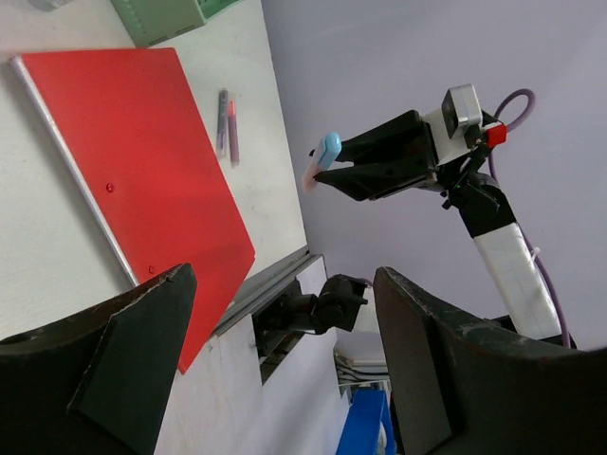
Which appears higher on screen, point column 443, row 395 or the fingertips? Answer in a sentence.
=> The fingertips are higher in the image.
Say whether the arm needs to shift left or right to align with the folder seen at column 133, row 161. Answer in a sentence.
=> In the photo, the folder seen at column 133, row 161 is found to the left of the gripper.
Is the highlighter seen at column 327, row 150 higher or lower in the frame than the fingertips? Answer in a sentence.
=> The highlighter seen at column 327, row 150 is higher in the frame.
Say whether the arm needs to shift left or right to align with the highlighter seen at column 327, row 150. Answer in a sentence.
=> In the photo, the highlighter seen at column 327, row 150 is found to the right of the gripper.
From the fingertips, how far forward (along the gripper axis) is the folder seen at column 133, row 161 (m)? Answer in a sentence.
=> Projected onto the approach axis, the distance from the fingertips to the folder seen at column 133, row 161 comes to 0.200 m.
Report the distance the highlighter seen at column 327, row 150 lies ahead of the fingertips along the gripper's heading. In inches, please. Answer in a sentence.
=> Along the gripper's pointing direction, the highlighter seen at column 327, row 150 lies ahead of the fingertips by 8.3 in.
